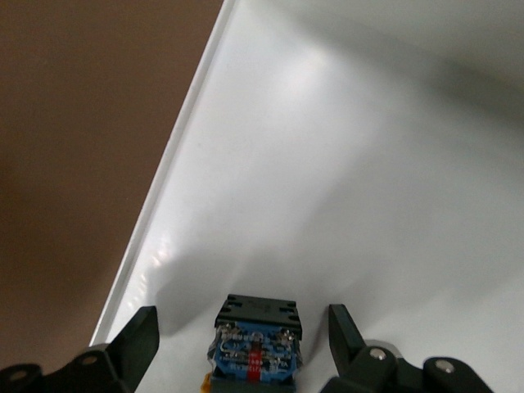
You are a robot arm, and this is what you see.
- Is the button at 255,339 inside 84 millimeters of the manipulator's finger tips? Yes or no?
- yes
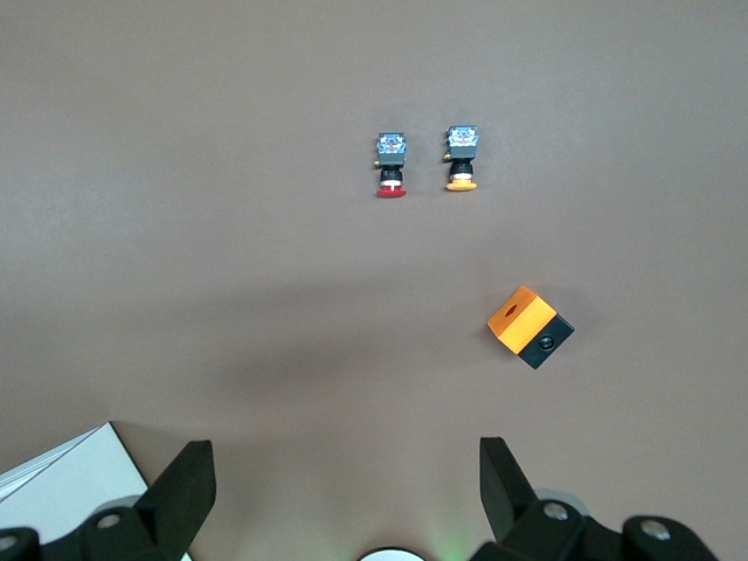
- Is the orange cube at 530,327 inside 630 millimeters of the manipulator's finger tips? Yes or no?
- yes
